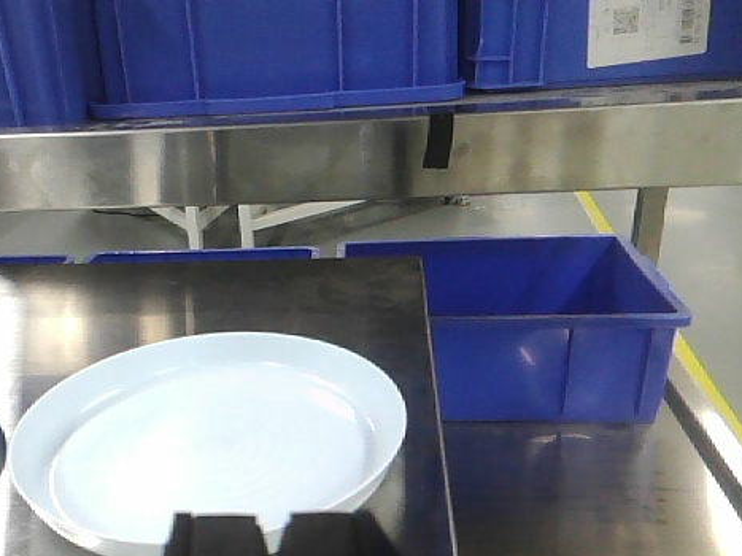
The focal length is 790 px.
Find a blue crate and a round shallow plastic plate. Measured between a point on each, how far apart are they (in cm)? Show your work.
Blue crate: pixel (552, 329), depth ≈ 104.7 cm
Round shallow plastic plate: pixel (270, 428), depth ≈ 39.3 cm
Difference across the image ≈ 38.0 cm
Depth difference = 104.7 - 39.3 = 65.4 cm
Straight-line distance = √(difference across the image² + depth difference²) = √(38.0² + 65.4²) = 75.6 cm
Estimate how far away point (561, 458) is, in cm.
105.0
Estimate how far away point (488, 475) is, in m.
1.032
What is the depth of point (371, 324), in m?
0.493
